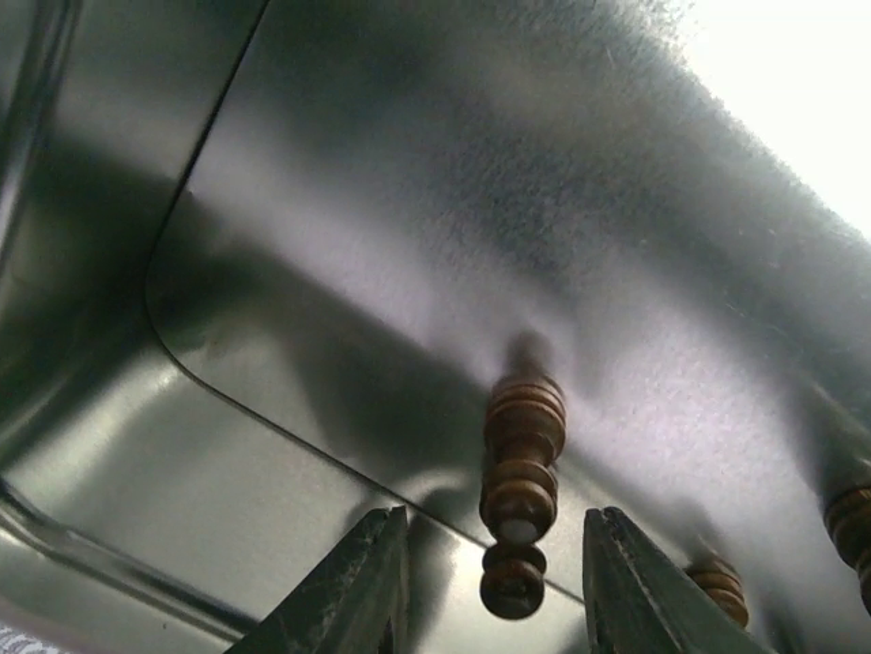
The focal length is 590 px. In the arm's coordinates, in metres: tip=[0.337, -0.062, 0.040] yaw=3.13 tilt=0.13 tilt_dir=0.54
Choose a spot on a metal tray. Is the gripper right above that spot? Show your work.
Metal tray: at (108, 409)
Spot straight below the gripper: (494, 538)
Gap right in the image ≈ -0.066 m
Gap up in the image ≈ 0.017 m
Image right, in the arm's axes = (cos(yaw), sin(yaw)) = (cos(3.13), sin(3.13)) = (-1.000, 0.012)
Image up, in the arm's axes = (-sin(yaw), cos(yaw)) = (-0.012, -1.000)
Move = gap right × image right + gap up × image up = -0.066 × (-1.000, 0.012) + 0.017 × (-0.012, -1.000) = (0.066, -0.018) m
Target = tip + move = (0.337, -0.062) + (0.066, -0.018) = (0.403, -0.080) m
Length of the move = √(0.066² + (-0.018)²) = 0.068 m
Lined up (within 0.02 m)? 0.068 ≥ 0.02, so no
